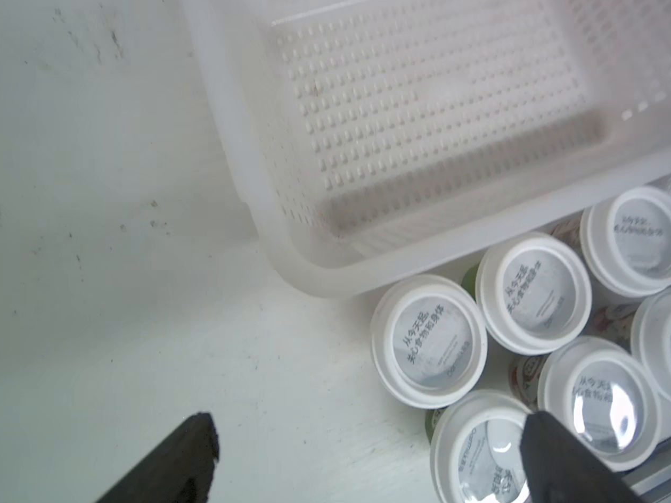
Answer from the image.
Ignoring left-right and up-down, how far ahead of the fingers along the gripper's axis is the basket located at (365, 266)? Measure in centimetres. Approximately 9.5 centimetres.
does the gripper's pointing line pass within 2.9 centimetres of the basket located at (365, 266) yes
